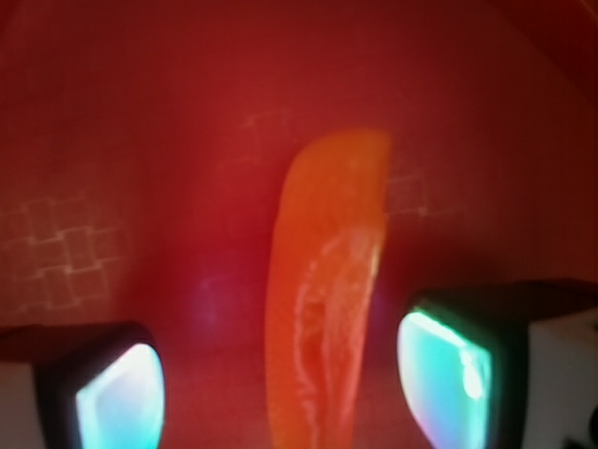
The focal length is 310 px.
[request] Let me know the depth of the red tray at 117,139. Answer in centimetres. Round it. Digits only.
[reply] 7
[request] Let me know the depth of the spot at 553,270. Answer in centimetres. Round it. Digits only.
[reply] 8
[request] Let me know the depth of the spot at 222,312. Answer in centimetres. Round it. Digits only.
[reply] 8
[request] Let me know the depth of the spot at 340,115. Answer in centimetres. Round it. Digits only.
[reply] 7
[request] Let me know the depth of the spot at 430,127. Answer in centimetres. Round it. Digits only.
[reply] 7
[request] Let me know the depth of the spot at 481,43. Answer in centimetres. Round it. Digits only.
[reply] 7
